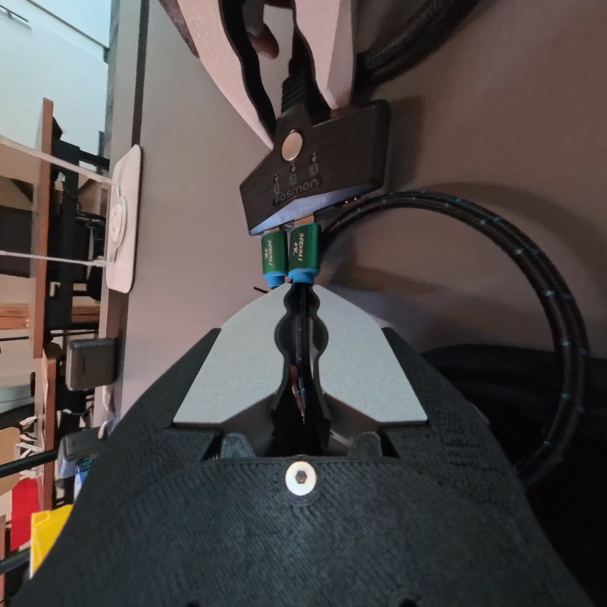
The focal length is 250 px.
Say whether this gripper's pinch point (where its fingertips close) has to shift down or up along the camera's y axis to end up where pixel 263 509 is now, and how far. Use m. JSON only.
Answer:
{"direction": "down", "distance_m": 0.046}

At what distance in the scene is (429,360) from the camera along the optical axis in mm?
101

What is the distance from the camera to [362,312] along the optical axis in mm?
102

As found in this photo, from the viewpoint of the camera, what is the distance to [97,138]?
3568 mm

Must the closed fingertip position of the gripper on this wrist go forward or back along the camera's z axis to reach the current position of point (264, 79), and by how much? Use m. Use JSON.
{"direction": "forward", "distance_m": 0.051}

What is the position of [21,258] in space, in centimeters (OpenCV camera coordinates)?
(-189.1, -30.4, 170.8)

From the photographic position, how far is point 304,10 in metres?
0.106

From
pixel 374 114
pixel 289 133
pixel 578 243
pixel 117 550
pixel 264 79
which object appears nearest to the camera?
pixel 117 550

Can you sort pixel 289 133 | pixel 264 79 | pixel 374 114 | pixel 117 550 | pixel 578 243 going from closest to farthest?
pixel 117 550 → pixel 578 243 → pixel 374 114 → pixel 289 133 → pixel 264 79

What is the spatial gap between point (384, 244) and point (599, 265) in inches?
2.85

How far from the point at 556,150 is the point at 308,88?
0.375 feet

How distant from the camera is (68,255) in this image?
1.355 m

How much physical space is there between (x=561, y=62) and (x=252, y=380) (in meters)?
0.147

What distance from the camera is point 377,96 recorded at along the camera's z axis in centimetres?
13.2

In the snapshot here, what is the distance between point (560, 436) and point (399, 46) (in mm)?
163

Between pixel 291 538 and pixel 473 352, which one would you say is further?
pixel 473 352

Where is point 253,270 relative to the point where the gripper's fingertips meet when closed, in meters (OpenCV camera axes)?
(-0.038, -0.016, 0.053)

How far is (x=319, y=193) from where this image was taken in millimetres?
124

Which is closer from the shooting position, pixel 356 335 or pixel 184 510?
pixel 184 510

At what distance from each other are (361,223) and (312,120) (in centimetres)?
5.6

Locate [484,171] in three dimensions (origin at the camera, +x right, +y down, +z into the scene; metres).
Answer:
(0.071, -0.052, 0.100)

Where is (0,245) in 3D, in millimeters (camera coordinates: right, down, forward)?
(-1959, -377, 1648)

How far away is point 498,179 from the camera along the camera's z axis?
3.83 inches

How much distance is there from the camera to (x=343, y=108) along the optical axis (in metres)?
0.123

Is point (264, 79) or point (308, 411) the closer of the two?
point (308, 411)

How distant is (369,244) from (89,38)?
218.18 inches

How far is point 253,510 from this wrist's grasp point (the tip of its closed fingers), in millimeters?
109
